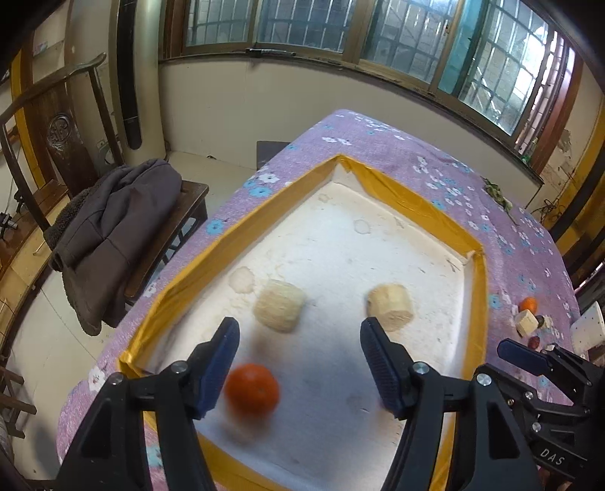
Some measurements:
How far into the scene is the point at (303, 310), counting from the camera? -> around 7.1 inches
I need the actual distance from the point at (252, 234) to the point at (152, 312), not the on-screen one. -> around 4.0 inches
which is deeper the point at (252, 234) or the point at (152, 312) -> the point at (252, 234)
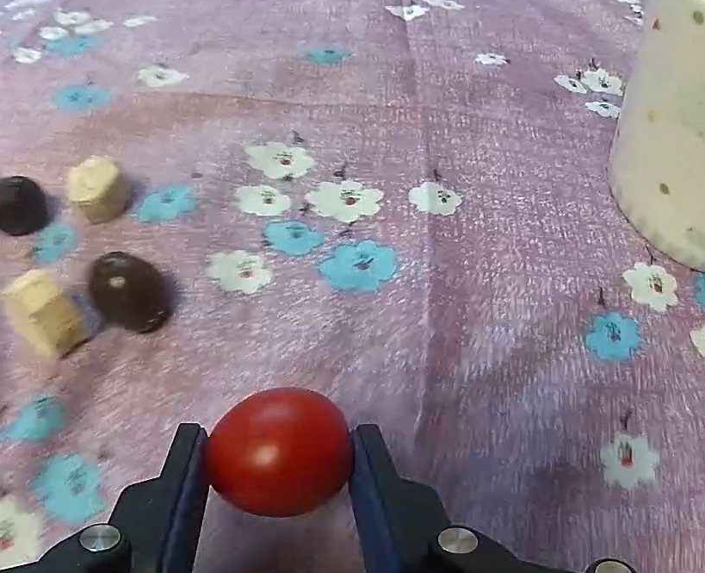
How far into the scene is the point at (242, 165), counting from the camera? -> around 8.1 inches
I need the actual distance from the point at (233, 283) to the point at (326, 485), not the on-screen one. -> around 3.4 inches
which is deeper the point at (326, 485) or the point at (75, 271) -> the point at (75, 271)
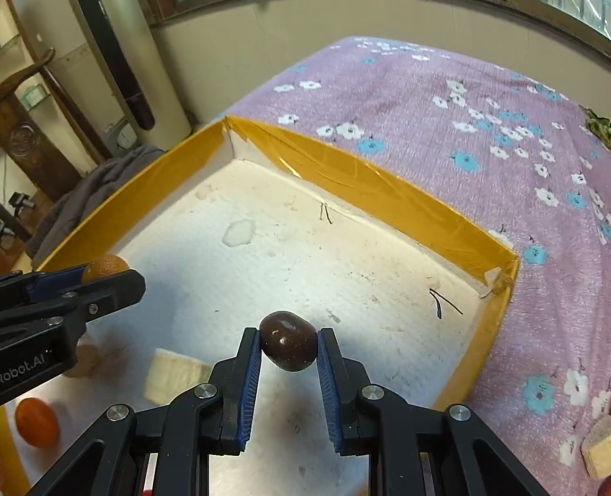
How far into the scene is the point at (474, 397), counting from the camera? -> around 4.6 inches
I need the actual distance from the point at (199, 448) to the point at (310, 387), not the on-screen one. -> around 3.4 inches
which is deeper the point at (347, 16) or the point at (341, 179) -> the point at (347, 16)
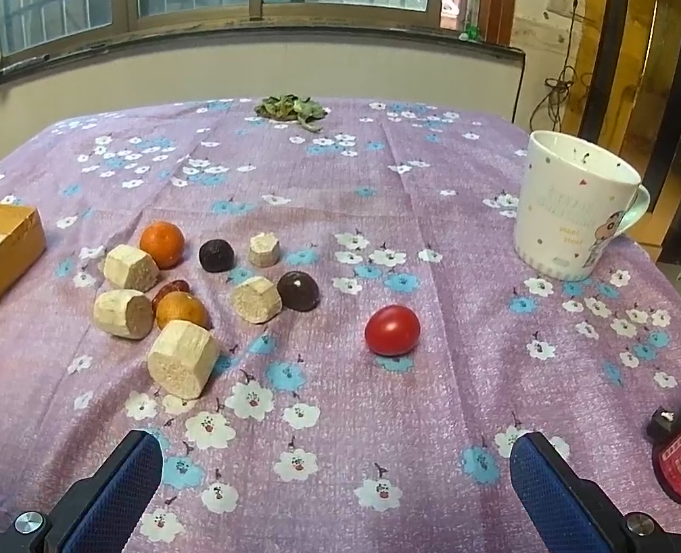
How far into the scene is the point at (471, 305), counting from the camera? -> around 11.1 inches
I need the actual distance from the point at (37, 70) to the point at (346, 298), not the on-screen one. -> around 61.2 inches
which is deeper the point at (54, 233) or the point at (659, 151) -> the point at (659, 151)
